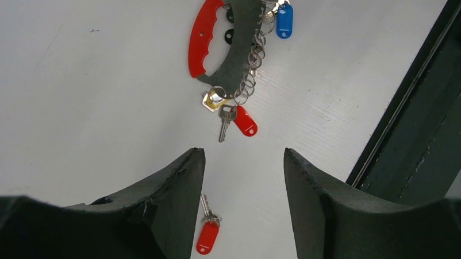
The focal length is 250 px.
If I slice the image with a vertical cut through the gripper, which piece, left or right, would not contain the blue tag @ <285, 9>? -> left
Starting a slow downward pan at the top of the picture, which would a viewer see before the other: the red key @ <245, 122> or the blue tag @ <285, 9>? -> the blue tag
